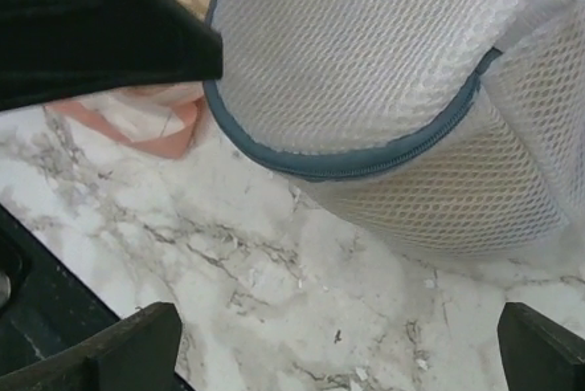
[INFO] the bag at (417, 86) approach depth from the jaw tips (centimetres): 7
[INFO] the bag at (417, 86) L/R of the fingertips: right
